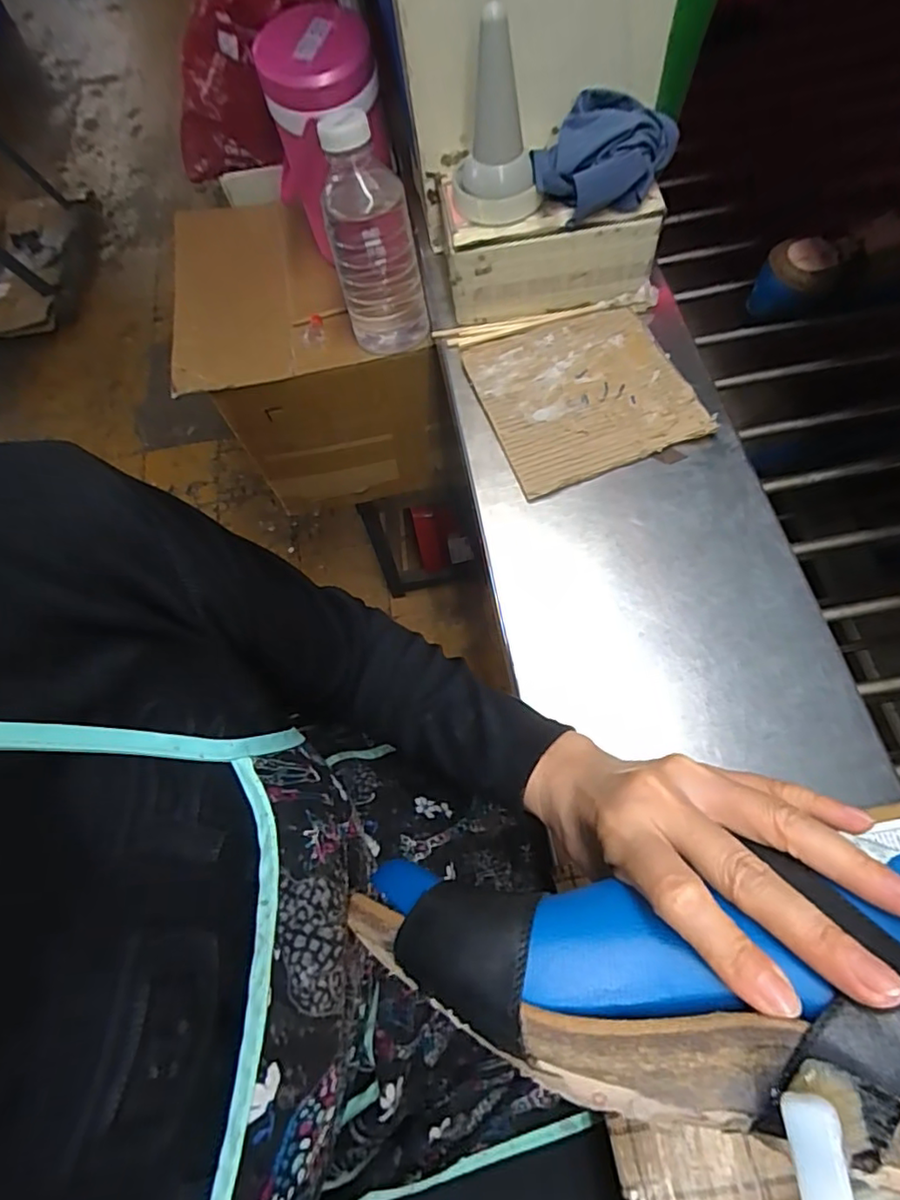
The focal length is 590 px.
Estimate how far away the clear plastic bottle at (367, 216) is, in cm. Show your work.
Edge pixels: (345, 108), (393, 355)
Actual span ≈ 27.1 cm
Apparent span = √((393 − 345)² + (355 − 108)²) = 252 px
Depth = focal length × actual span ÷ apparent span = 590 × 27.1 ÷ 252 = 63.4 cm
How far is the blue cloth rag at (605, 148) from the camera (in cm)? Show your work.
Edge pixels: (663, 113), (571, 224)
Actual span ≈ 12.4 cm
Apparent span = √((663 − 571)² + (224 − 113)²) = 144 px
Depth = focal length × actual span ÷ apparent span = 590 × 12.4 ÷ 144 = 50.8 cm
